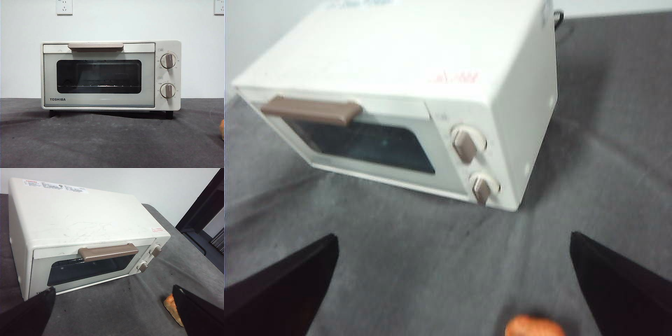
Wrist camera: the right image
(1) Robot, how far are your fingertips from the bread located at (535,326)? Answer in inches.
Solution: It measures 8.6 in.
